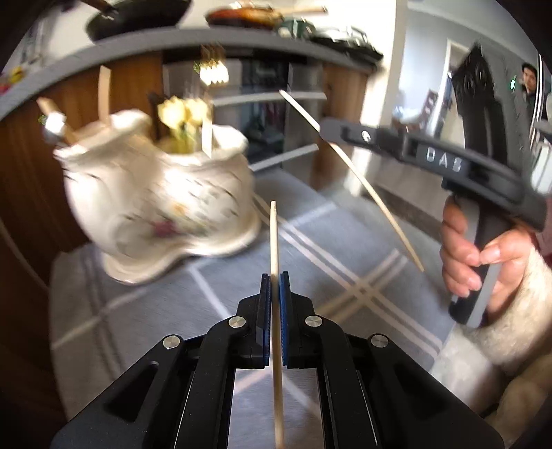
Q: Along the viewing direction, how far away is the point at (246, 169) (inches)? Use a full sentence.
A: From the lens, the point at (246, 169) is about 6.9 inches away.
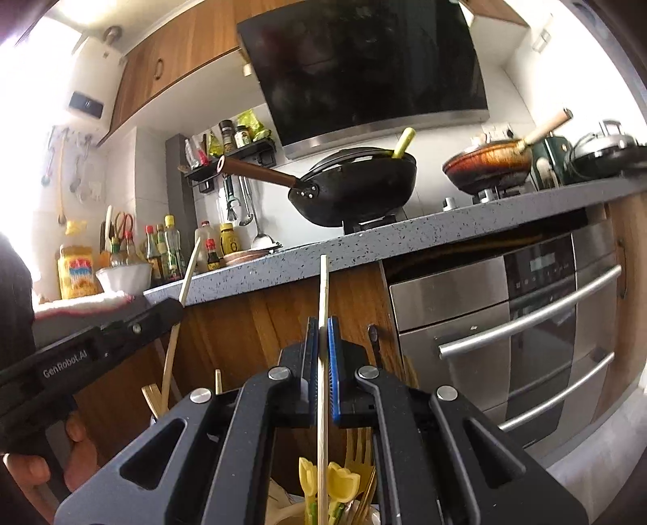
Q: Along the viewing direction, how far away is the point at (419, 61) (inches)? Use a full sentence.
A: From the lens, the point at (419, 61) is about 25.5 inches away.
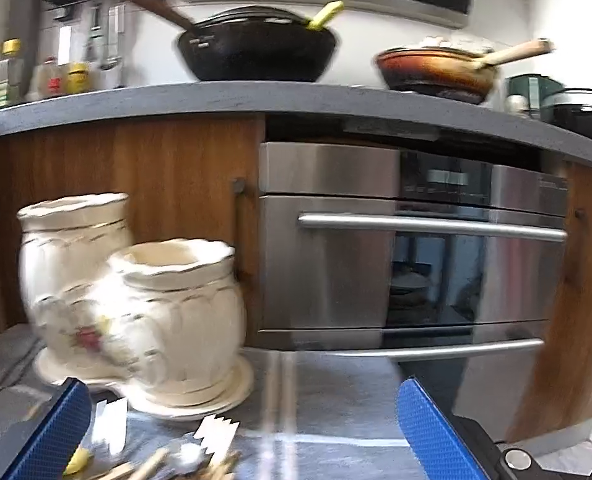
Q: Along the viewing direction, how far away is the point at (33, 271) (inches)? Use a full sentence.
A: From the lens, the point at (33, 271) is about 8.6 inches away.
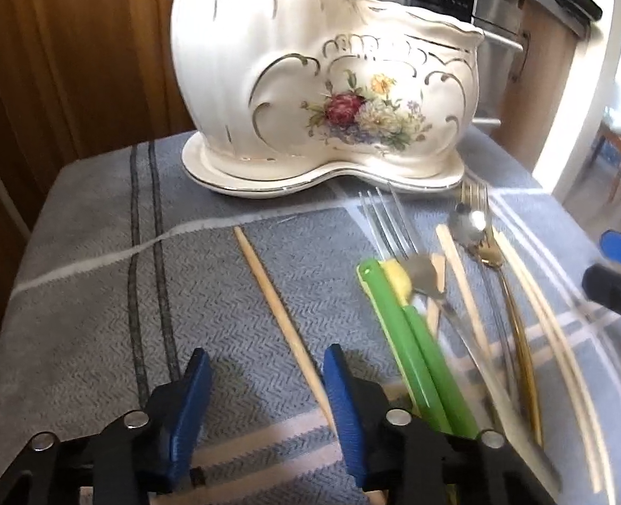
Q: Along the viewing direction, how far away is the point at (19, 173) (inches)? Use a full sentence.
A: From the lens, the point at (19, 173) is about 12.7 inches away.
